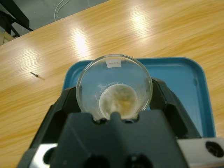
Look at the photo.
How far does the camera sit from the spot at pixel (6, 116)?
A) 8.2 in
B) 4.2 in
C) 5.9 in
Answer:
A)
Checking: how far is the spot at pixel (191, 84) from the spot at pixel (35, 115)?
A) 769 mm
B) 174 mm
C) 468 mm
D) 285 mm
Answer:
D)
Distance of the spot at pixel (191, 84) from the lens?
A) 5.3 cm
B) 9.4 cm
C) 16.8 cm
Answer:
C)
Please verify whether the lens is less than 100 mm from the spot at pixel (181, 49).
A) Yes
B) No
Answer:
B)
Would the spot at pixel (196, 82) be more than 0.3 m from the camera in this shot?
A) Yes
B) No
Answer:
B)
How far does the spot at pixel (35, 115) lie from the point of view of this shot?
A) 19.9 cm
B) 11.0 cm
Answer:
A)
